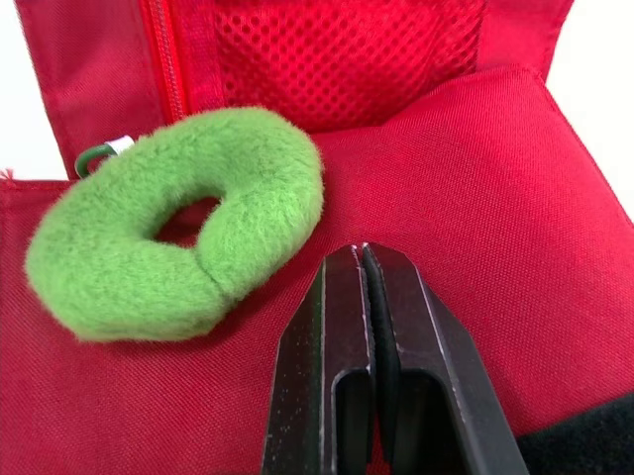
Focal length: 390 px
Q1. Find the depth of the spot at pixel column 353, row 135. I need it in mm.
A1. 122 mm

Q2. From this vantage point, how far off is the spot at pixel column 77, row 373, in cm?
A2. 8.8 cm

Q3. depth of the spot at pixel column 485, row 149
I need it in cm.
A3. 10.9 cm

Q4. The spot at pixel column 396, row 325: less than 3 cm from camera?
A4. no

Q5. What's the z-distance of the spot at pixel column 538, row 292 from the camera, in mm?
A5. 91 mm

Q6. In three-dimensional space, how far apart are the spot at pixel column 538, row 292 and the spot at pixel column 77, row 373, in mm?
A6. 109 mm

